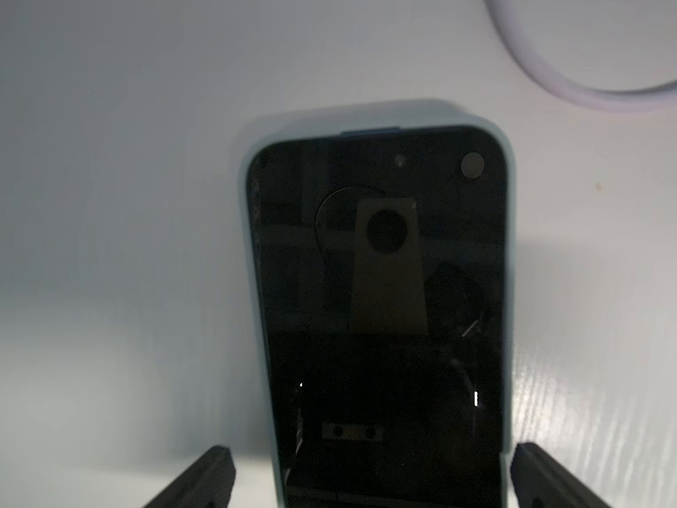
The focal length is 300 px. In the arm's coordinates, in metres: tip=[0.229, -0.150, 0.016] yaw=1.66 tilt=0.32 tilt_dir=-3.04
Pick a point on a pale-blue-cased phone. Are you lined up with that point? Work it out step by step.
Pale-blue-cased phone: at (381, 364)
Where the gripper would land: (375, 441)
Error right in the picture ≈ 0.001 m
Error up in the picture ≈ 0.025 m
Picture right, in the arm's axes = (cos(yaw), sin(yaw)) = (cos(1.66), sin(1.66)) = (-0.089, 0.996)
Picture up, in the arm's axes = (-sin(yaw), cos(yaw)) = (-0.996, -0.089)
Move = error right × picture right + error up × picture up = 0.001 × (-0.089, 0.996) + 0.025 × (-0.996, -0.089) = (-0.025, -0.001) m
Target = tip + move = (0.229, -0.150) + (-0.025, -0.001) = (0.204, -0.151) m
Distance to move = √((-0.025)² + (-0.001)²) = 0.025 m
Lined up (within 0.02 m)? 0.025 ≥ 0.02, so no
